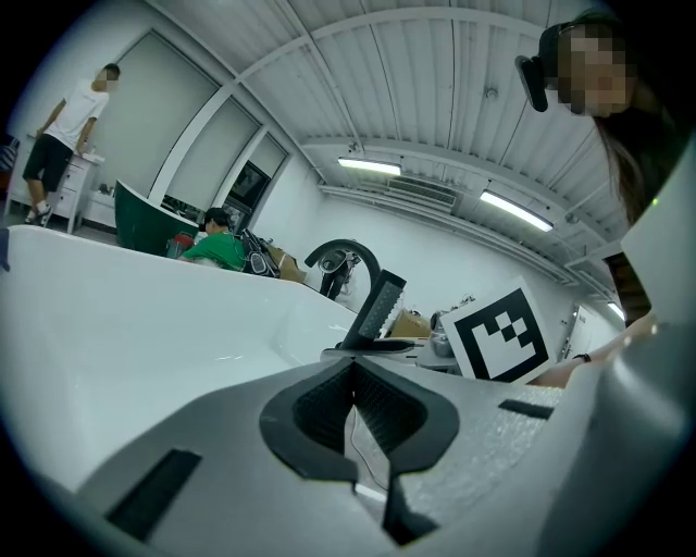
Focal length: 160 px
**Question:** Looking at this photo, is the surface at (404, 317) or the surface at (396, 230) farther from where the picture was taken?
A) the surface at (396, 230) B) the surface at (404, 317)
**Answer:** A

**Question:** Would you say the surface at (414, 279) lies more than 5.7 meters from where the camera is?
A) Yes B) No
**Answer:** B

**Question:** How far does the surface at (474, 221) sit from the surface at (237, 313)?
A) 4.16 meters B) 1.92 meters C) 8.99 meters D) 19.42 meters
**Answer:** A

